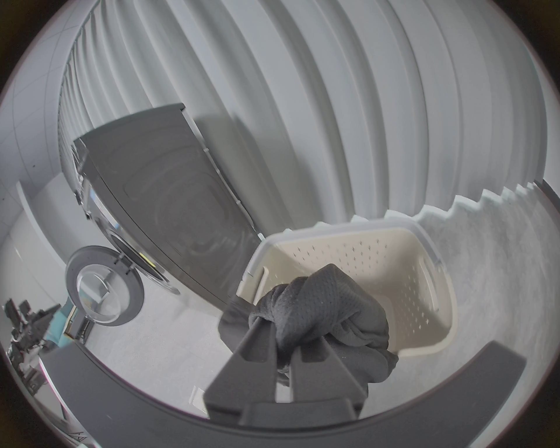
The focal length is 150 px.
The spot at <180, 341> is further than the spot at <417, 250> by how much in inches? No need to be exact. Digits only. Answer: 15
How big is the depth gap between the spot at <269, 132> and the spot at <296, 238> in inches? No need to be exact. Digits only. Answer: 7
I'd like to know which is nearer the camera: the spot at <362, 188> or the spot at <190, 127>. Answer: spot at <190, 127>
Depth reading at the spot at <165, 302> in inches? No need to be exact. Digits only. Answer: 36
